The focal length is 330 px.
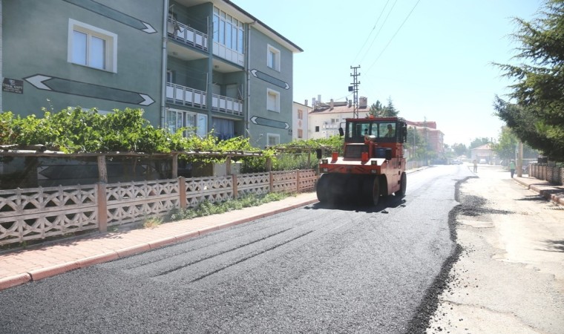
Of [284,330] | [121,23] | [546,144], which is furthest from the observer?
[546,144]

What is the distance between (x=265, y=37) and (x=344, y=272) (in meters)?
21.7

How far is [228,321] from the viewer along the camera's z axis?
329 centimetres

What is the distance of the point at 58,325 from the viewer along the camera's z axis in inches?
128

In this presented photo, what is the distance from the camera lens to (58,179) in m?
11.1

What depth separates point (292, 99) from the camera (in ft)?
89.5

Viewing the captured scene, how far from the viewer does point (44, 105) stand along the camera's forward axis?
1125 cm

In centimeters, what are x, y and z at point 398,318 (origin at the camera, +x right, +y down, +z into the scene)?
(118, 154, 339)

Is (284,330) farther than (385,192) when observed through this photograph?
No

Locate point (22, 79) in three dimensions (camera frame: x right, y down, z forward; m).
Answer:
(-8.29, -2.79, 10.66)

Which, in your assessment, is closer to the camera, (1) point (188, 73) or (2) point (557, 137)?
(2) point (557, 137)

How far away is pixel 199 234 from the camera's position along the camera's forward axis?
730 centimetres

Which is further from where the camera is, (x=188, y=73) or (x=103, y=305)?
(x=188, y=73)

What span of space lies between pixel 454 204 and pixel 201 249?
970 centimetres

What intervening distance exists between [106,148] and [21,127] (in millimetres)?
1543

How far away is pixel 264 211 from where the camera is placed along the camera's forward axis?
33.0 ft

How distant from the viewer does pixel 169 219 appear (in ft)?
27.6

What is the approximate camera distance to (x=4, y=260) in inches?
199

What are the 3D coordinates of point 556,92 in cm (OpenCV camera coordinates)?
(817, -222, 990)

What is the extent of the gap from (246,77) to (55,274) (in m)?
18.3

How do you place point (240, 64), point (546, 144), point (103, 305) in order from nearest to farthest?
point (103, 305), point (546, 144), point (240, 64)

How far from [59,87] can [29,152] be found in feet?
22.9

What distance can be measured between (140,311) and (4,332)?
1.17 meters
